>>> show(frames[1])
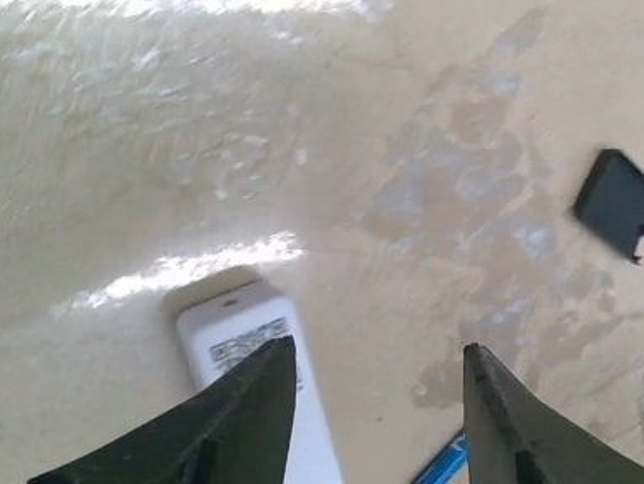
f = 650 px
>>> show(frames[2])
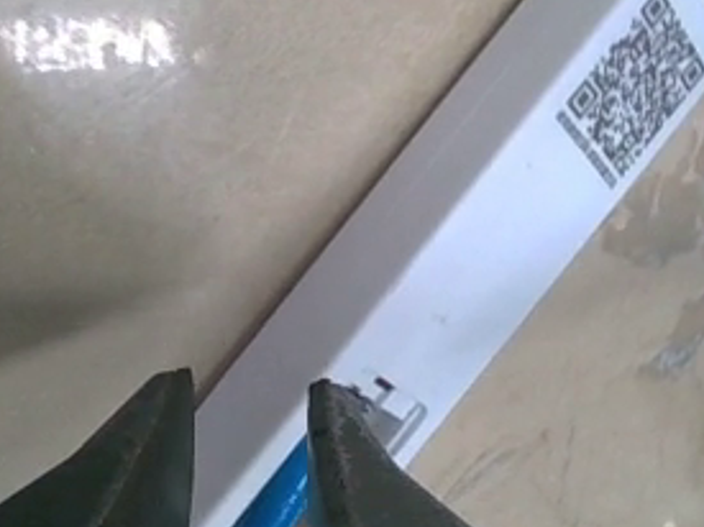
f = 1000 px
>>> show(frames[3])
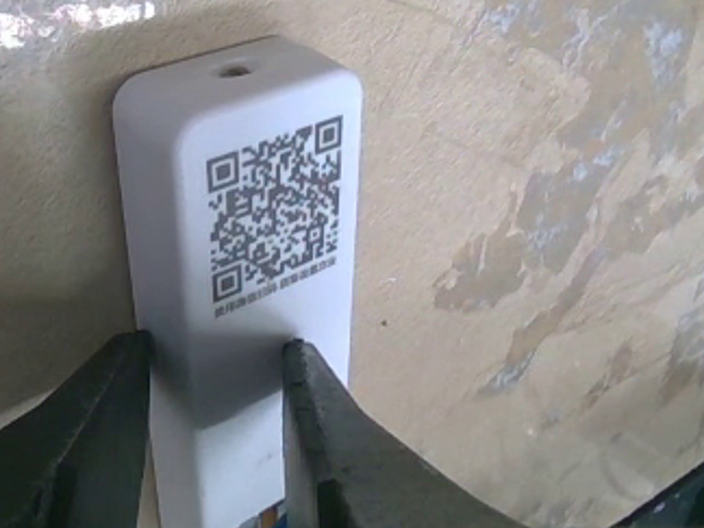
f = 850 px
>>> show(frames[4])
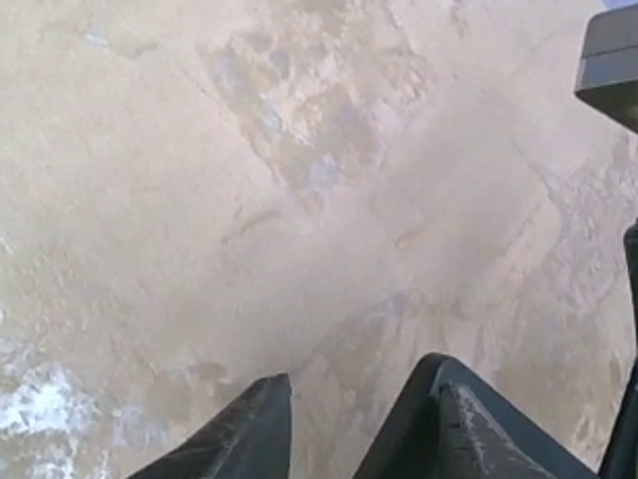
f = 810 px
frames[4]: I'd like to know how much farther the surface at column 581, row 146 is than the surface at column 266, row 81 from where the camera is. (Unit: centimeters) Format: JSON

{"estimate_cm": 16.7}

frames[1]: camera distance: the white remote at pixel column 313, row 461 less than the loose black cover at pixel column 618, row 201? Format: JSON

{"estimate": true}

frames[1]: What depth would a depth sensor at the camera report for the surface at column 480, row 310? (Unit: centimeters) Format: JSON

{"estimate_cm": 28.0}

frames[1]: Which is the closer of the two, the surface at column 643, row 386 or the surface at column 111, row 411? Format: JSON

{"estimate": "surface at column 111, row 411"}

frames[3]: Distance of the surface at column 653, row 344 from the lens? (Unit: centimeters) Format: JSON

{"estimate_cm": 32.9}

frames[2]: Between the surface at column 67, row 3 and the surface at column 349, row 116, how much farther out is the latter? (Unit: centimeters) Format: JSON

{"estimate_cm": 3.7}

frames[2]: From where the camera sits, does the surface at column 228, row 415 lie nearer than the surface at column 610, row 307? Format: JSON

{"estimate": true}

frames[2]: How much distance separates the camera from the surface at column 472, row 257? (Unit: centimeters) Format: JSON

{"estimate_cm": 17.0}

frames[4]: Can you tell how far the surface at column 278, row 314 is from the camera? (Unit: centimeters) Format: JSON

{"estimate_cm": 32.5}

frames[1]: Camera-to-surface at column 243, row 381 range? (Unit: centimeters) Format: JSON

{"estimate_cm": 11.7}

